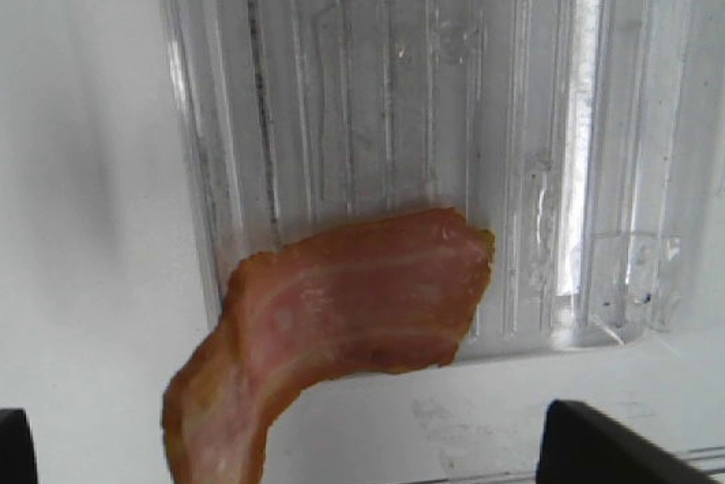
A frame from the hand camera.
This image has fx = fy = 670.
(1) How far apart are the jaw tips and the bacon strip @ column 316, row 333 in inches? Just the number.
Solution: 3
